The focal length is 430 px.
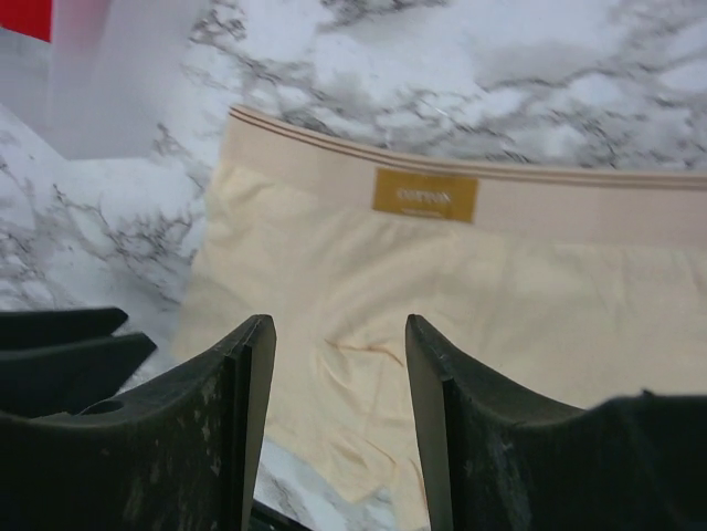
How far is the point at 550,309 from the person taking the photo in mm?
232

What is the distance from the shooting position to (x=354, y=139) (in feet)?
0.82

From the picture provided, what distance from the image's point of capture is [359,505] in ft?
1.05

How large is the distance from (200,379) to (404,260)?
18.1 centimetres

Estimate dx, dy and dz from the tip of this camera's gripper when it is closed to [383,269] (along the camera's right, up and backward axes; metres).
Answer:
(0.022, 0.019, -0.114)

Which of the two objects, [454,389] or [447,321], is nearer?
[454,389]

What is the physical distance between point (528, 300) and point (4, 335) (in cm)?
31.9

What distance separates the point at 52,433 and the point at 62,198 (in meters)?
0.40

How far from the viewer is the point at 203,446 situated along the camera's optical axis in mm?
80

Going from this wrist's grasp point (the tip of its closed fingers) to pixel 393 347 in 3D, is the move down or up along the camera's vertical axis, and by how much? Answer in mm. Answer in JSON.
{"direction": "down", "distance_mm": 31}

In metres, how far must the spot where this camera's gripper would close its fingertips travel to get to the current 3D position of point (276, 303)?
0.16

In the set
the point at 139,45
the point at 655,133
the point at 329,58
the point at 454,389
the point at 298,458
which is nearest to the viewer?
the point at 454,389

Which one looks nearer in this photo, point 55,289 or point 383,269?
point 383,269

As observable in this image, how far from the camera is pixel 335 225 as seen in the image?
0.27 meters

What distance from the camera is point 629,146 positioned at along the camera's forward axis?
7.85 inches

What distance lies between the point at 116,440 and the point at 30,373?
22.2 centimetres

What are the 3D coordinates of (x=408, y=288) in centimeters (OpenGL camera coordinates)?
(3.1, -1.2, -26.0)

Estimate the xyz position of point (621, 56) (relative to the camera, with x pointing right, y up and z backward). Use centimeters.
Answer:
(11.9, 9.5, -19.2)

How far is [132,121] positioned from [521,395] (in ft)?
1.01

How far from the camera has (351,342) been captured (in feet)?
0.94

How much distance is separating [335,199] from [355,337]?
91mm

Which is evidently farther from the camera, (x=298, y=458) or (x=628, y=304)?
(x=298, y=458)

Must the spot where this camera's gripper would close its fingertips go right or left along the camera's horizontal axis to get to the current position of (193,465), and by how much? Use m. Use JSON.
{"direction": "left", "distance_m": 0.023}

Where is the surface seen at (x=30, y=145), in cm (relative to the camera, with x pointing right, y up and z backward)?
(-27.7, 10.4, -36.2)

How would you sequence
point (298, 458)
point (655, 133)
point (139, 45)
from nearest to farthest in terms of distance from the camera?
point (655, 133)
point (139, 45)
point (298, 458)

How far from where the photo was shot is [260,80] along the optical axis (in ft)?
0.87

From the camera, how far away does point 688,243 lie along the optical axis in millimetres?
200
